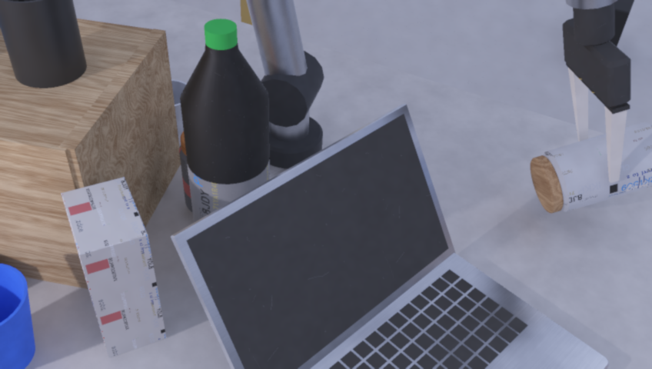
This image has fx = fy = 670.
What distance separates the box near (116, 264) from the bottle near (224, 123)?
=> 167 mm
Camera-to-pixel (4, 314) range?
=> 714 mm
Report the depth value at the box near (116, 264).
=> 632 mm
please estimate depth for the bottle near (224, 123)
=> 642 mm
